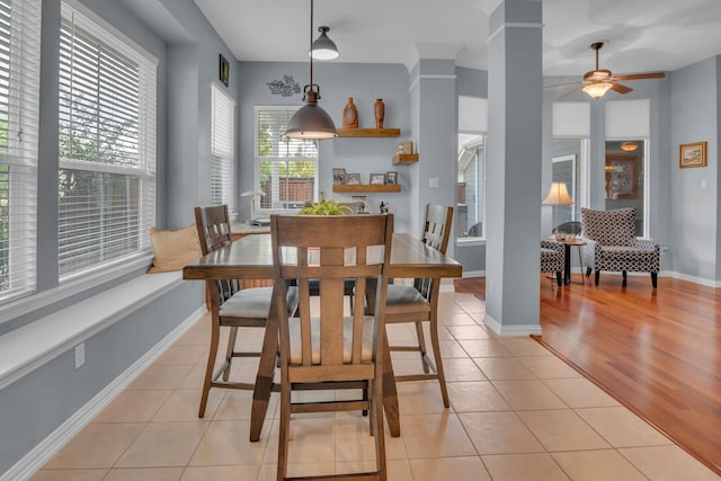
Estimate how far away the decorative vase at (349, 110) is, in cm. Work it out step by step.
Opposite edges: (350, 96), (350, 128)
Actual size ≈ 39.2 cm
Size in the image = 128 - 96 = 32 px
Focal length ≈ 450 px
Depth = focal length · actual size / size in the image = 450 · 39.2 / 32 = 551.2 cm
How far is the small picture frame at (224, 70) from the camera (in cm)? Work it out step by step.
Opposite edges: (224, 56), (224, 85)
Actual size ≈ 31.6 cm
Size in the image = 85 - 56 = 29 px
Depth = focal length · actual size / size in the image = 450 · 31.6 / 29 = 490.3 cm
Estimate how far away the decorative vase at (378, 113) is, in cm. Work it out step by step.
Opposite edges: (379, 98), (379, 129)
Actual size ≈ 38.1 cm
Size in the image = 129 - 98 = 31 px
Depth = focal length · actual size / size in the image = 450 · 38.1 / 31 = 553.1 cm
